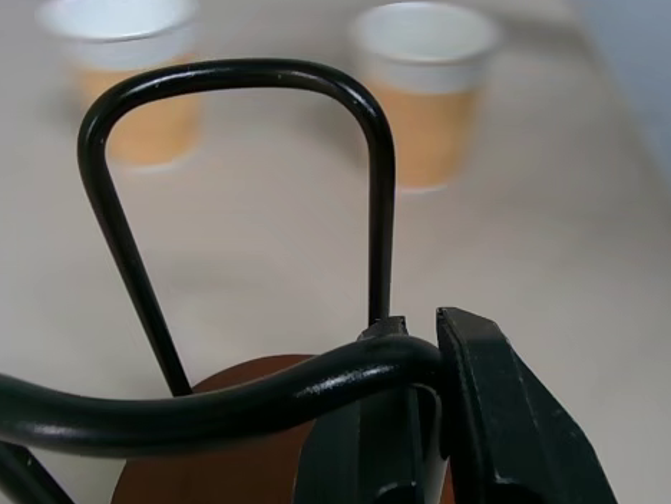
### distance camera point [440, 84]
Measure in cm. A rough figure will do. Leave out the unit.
28

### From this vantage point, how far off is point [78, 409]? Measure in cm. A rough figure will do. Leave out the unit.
6

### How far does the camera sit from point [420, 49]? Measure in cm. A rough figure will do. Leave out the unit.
30

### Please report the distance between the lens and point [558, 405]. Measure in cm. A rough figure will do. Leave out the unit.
7

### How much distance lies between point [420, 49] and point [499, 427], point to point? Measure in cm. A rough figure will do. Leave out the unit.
27

